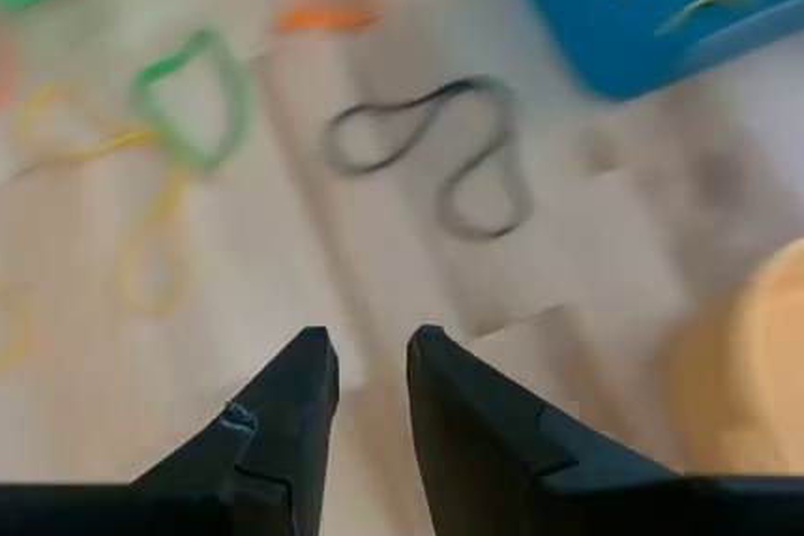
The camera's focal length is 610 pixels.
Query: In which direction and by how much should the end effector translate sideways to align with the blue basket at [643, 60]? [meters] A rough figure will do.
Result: right 0.11 m
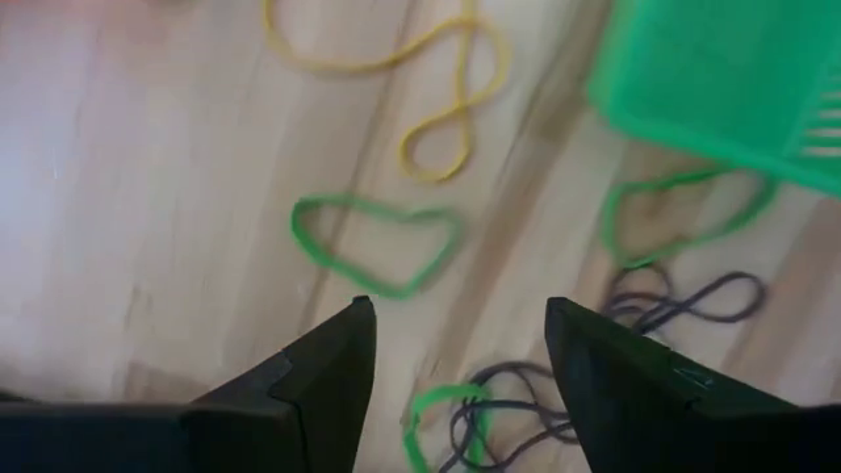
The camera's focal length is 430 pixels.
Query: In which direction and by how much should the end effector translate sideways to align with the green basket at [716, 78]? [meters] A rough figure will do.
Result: right 0.10 m
